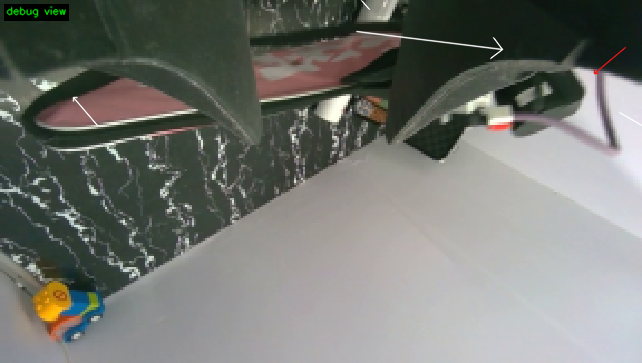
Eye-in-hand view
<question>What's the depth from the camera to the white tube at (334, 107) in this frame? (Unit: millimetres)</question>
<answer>769 millimetres</answer>
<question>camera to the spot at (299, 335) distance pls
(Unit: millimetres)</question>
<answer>683 millimetres</answer>
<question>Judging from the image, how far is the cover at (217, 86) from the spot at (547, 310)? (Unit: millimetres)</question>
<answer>915 millimetres</answer>
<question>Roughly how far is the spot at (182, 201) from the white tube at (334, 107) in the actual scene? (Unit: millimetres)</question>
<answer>401 millimetres</answer>
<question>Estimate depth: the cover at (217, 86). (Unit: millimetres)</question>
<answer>87 millimetres</answer>
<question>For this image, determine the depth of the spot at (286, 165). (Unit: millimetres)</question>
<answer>869 millimetres</answer>
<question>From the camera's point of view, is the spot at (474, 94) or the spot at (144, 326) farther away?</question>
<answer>the spot at (144, 326)</answer>
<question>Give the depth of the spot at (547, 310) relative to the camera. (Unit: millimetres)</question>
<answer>742 millimetres</answer>
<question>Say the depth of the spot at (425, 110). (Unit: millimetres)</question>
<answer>101 millimetres</answer>
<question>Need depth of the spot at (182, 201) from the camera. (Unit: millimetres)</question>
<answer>700 millimetres</answer>
